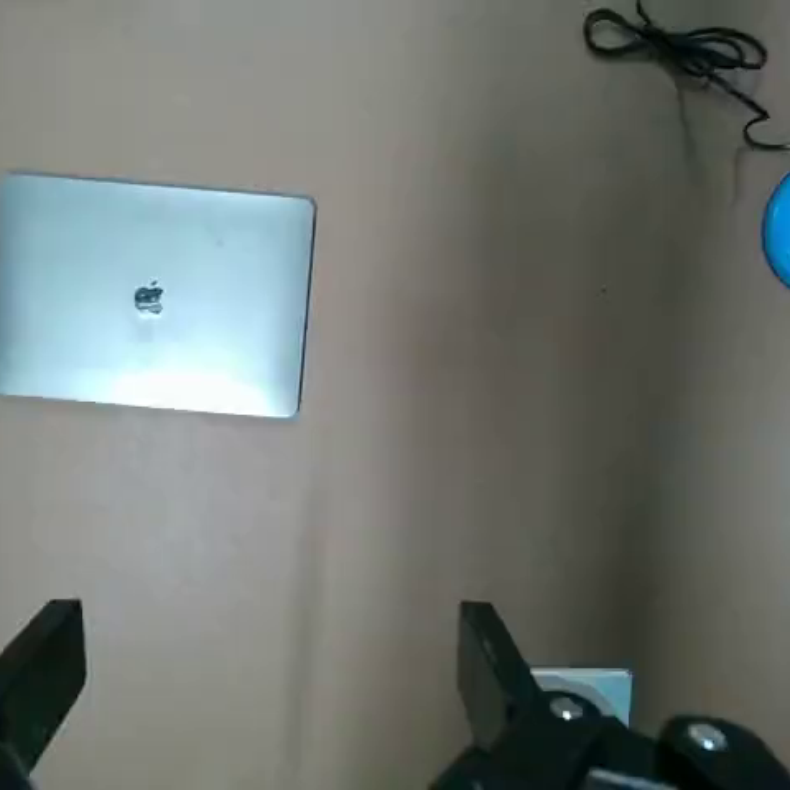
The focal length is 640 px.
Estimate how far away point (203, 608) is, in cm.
65.3
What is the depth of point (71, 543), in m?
0.645
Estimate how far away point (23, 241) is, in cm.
61.5
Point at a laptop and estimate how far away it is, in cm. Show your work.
Location: (147, 295)
Endpoints: (140, 406), (158, 186)
Size in pixels = sqrt((158 - 140)**2 + (406 - 186)**2) = 221 px
Physical size ~ 21.3 cm
Depth = focal length * physical size / size in pixels = 640 * 21.3 / 221 = 61.7 cm
